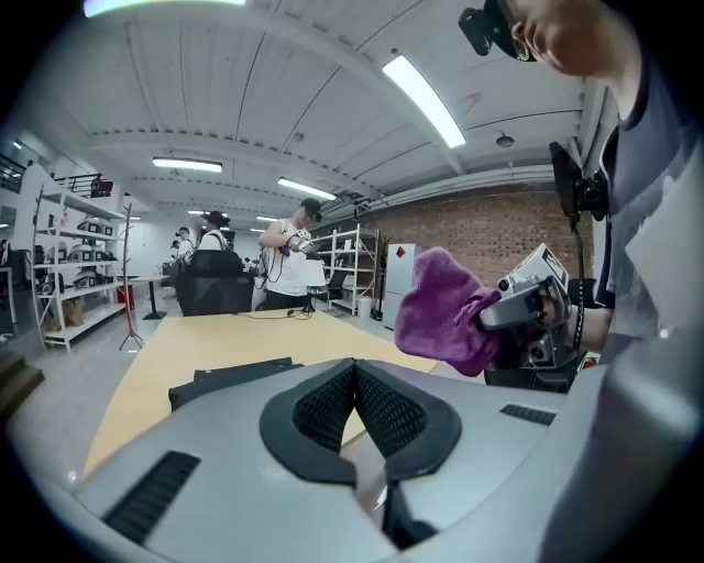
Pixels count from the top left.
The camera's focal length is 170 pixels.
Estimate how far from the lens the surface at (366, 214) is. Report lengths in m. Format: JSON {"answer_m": 4.21}
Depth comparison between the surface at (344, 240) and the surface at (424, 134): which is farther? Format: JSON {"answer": "surface at (344, 240)"}
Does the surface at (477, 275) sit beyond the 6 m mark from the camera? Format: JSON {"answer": false}
